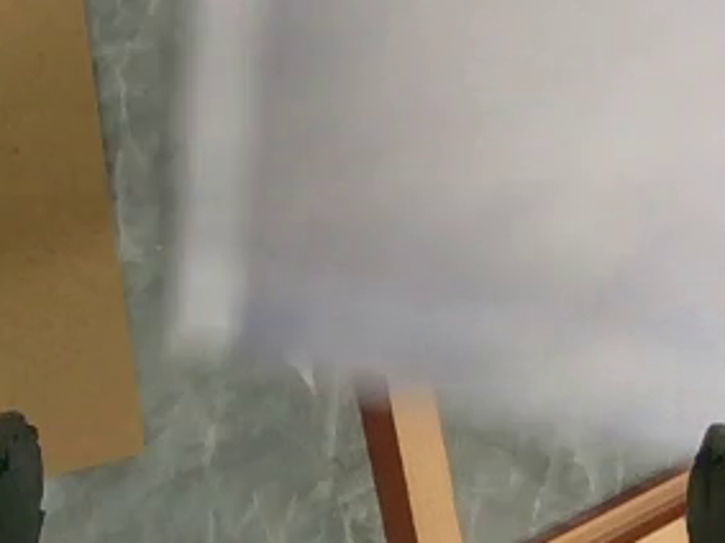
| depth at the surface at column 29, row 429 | 0.146 metres |
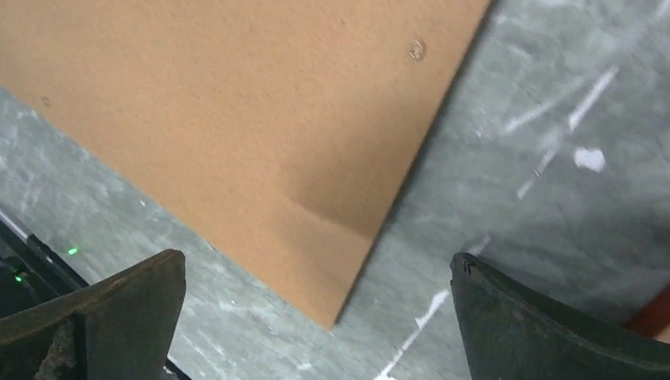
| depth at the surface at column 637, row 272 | 0.122 metres |
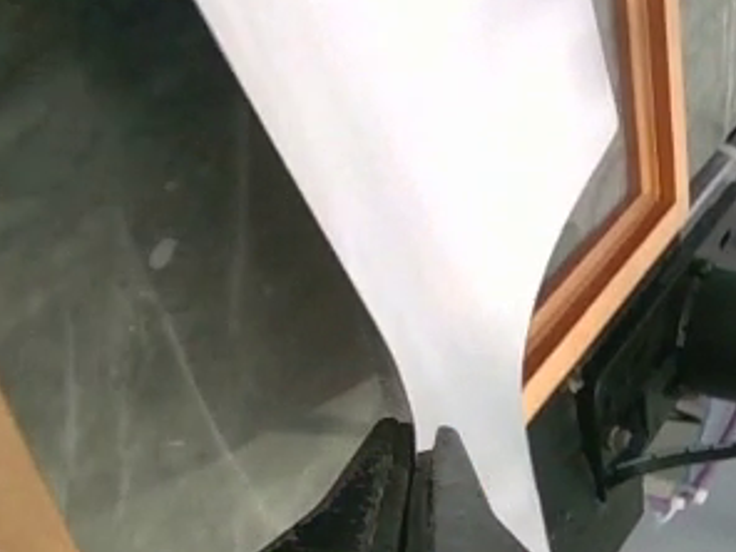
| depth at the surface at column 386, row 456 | 0.125 metres |
